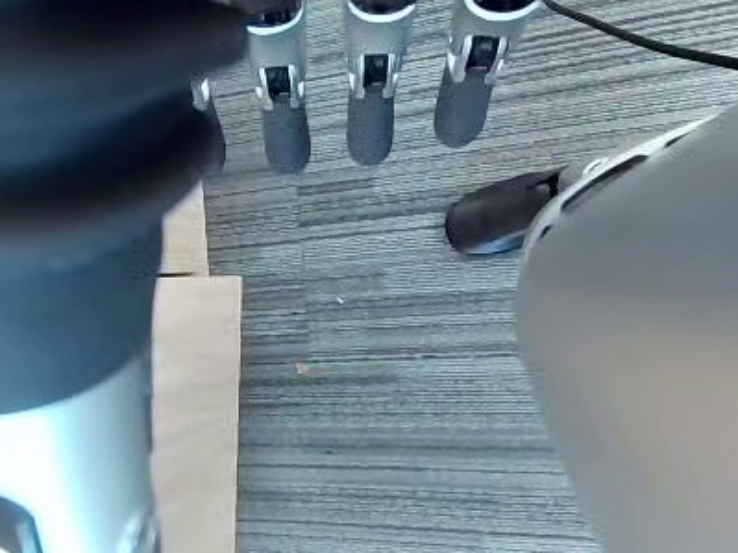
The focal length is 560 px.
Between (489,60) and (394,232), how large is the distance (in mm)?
440

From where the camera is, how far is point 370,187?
1.993 ft

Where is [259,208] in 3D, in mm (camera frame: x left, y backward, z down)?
(126, -631, -80)

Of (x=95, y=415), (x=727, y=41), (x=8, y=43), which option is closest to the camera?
(x=8, y=43)

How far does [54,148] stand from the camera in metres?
0.05

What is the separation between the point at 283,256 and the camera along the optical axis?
24.71 inches

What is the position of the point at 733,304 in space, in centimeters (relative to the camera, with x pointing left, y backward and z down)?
(-6.6, -11.2, 0.5)

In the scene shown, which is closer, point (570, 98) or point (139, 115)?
point (139, 115)

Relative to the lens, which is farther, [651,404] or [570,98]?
[570,98]

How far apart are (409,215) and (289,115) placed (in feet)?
1.41

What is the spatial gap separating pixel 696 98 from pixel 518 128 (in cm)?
15.2

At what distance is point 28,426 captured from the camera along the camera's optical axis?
6.2 centimetres

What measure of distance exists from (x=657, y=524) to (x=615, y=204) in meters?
0.07

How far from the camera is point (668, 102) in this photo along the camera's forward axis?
1.826 ft

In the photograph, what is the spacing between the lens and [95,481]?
0.234 ft

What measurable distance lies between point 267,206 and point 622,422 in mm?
544

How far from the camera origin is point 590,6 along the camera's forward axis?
1.857 ft

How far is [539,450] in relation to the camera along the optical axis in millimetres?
585

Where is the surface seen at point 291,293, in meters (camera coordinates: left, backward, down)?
(0.089, -0.627, 0.018)

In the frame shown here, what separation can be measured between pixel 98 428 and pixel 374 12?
0.12 metres

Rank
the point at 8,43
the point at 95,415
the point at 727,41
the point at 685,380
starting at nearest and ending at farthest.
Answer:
the point at 8,43
the point at 95,415
the point at 685,380
the point at 727,41

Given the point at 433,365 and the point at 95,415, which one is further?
the point at 433,365

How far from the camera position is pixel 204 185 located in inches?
25.32
